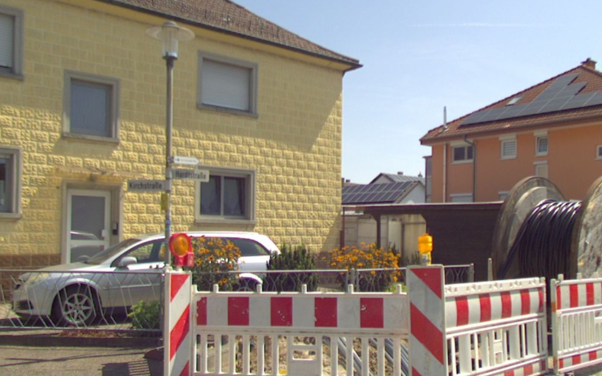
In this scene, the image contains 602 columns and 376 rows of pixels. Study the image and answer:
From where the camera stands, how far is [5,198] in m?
13.3

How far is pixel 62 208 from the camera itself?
1382 cm

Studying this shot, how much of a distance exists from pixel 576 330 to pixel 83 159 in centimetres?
1111

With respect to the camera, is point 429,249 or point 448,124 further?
point 448,124

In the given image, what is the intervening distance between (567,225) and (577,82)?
27.2 m

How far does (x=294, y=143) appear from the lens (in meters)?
18.2

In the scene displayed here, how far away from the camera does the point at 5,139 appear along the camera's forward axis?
518 inches

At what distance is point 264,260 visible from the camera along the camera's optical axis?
1137 cm

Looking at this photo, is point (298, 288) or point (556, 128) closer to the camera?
point (298, 288)

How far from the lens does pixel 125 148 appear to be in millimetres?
14851

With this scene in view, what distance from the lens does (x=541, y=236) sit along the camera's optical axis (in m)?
9.45

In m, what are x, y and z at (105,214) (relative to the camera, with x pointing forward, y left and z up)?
(14.76, 4.61, -0.63)

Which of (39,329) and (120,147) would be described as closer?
(39,329)

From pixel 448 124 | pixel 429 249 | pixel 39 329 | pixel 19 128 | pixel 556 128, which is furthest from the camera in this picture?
pixel 448 124

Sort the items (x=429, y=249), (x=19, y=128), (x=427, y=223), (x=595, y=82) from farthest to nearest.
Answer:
(x=595, y=82)
(x=429, y=249)
(x=427, y=223)
(x=19, y=128)

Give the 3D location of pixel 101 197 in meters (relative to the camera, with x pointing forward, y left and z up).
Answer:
(14.72, 4.67, -0.22)

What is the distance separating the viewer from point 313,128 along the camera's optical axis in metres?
18.7

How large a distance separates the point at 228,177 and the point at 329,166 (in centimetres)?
352

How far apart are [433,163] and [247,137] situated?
2107cm

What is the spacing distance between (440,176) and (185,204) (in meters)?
22.7

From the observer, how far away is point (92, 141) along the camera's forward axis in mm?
14352

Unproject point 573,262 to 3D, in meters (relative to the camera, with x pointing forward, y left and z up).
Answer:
(8.58, -3.71, -1.00)

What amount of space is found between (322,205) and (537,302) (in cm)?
1264
